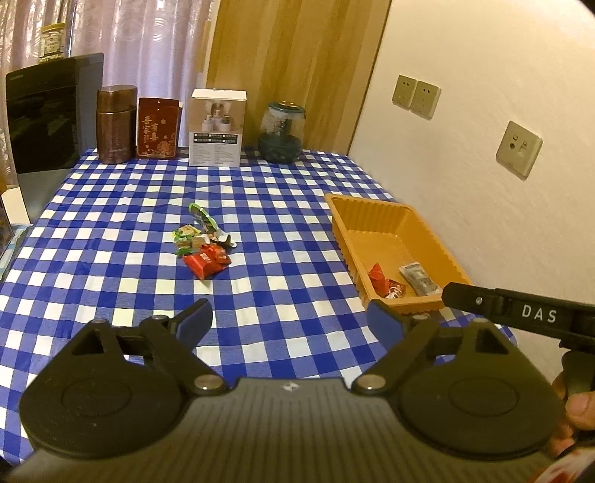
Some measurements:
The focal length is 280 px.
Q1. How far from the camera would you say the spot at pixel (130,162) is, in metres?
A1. ~0.618 m

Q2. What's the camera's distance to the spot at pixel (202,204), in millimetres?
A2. ~540 mm

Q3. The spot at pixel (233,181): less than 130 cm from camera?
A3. Yep

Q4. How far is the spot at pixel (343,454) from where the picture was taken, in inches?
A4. ~1.5 in

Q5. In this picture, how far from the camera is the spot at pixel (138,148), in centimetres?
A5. ~62.3 cm

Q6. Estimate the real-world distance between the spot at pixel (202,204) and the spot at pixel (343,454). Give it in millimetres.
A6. ~544 mm

